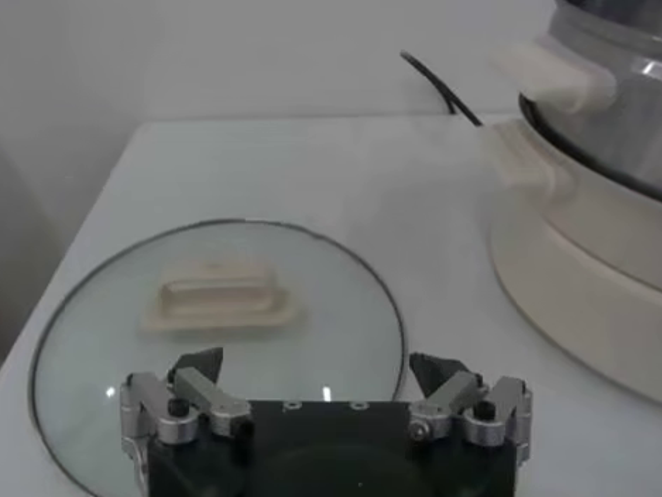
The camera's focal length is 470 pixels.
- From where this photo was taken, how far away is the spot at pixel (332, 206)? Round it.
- From the lens, the spot at pixel (332, 206) is about 49 centimetres away.
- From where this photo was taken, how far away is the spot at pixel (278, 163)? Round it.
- From the lens, the spot at pixel (278, 163) is about 55 centimetres away.
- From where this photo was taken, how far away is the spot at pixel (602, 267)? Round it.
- From the lens, the spot at pixel (602, 267) is about 30 centimetres away.
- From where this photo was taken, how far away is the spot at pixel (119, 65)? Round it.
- From the lens, the spot at pixel (119, 65) is about 58 centimetres away.
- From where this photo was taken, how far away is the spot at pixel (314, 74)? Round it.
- From the lens, the spot at pixel (314, 74) is about 62 centimetres away.
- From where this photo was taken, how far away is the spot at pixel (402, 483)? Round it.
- From the lens, the spot at pixel (402, 483) is about 12 centimetres away.
